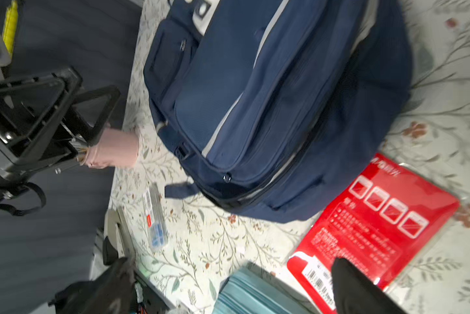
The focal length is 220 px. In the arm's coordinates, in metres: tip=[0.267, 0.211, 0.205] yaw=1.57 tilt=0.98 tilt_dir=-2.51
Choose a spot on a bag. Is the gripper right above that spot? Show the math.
Bag: at (270, 83)
Going straight down, the gripper lands at: (347, 234)
Gap right in the picture ≈ -0.026 m
Gap up in the picture ≈ 0.131 m
Picture right, in the arm's axes = (cos(yaw), sin(yaw)) = (cos(1.57), sin(1.57)) = (0.001, 1.000)
Picture up, in the arm's axes = (-sin(yaw), cos(yaw)) = (-1.000, 0.001)
Move = gap right × picture right + gap up × picture up = -0.026 × (0.001, 1.000) + 0.131 × (-1.000, 0.001) = (-0.131, -0.026) m
New position = tip + move = (0.267, 0.211) + (-0.131, -0.026) = (0.136, 0.185) m
Distance to move = √((-0.131)² + (-0.026)²) = 0.134 m
Lined up (within 0.02 m)? 0.134 ≥ 0.02, so no
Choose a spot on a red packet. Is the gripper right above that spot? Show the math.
Red packet: at (382, 225)
Going straight down, the gripper lands at: (347, 234)
Gap right in the picture ≈ 0.031 m
Gap up in the picture ≈ 0.009 m
Picture right, in the arm's axes = (cos(yaw), sin(yaw)) = (cos(1.57), sin(1.57)) = (0.001, 1.000)
Picture up, in the arm's axes = (-sin(yaw), cos(yaw)) = (-1.000, 0.001)
Move = gap right × picture right + gap up × picture up = 0.031 × (0.001, 1.000) + 0.009 × (-1.000, 0.001) = (-0.009, 0.031) m
New position = tip + move = (0.267, 0.211) + (-0.009, 0.031) = (0.258, 0.242) m
Distance to move = √((-0.009)² + 0.031²) = 0.032 m
Lined up (within 0.02 m)? 0.032 ≥ 0.02, so no
